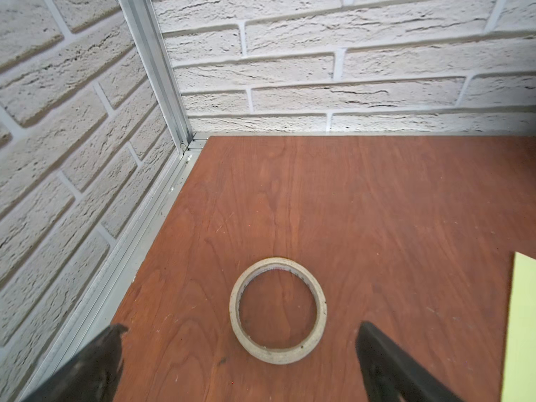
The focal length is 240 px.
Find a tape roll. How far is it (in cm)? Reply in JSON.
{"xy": [277, 356], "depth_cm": 20.9}
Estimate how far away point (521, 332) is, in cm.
19.7
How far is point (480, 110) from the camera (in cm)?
37.5
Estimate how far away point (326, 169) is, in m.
0.36
